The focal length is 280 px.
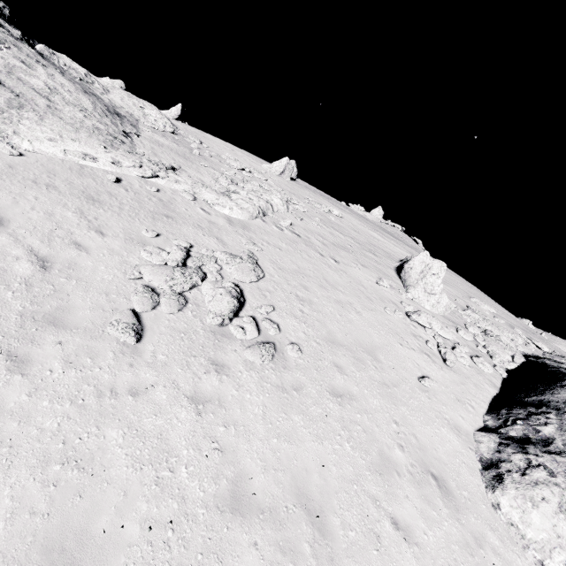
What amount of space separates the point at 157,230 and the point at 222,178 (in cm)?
999

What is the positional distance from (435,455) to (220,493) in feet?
21.8

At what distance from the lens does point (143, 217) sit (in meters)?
11.7

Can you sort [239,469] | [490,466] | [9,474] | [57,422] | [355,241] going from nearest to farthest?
[9,474] → [57,422] → [239,469] → [490,466] → [355,241]

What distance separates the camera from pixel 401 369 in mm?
11180

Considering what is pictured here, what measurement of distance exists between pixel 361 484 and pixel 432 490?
2.35 meters

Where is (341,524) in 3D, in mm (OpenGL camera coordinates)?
(1264, -5198, -6082)

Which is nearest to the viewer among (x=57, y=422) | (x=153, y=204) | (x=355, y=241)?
(x=57, y=422)

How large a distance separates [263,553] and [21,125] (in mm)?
17525

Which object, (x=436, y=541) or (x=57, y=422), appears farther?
(x=436, y=541)

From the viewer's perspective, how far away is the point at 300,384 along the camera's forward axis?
333 inches

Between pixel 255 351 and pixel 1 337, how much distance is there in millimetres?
5755

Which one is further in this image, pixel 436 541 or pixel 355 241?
pixel 355 241

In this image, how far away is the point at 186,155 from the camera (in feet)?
72.7

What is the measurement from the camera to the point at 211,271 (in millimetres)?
10844

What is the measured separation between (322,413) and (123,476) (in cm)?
493

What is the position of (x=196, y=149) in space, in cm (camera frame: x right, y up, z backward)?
(-720, 1111, -2362)

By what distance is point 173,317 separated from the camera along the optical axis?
8.35m

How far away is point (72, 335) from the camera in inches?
261

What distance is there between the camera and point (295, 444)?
6.96 m

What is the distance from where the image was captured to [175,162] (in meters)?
19.4

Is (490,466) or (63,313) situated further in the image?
(490,466)

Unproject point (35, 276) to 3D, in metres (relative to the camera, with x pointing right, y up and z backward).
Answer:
(-6.47, 0.17, -7.41)
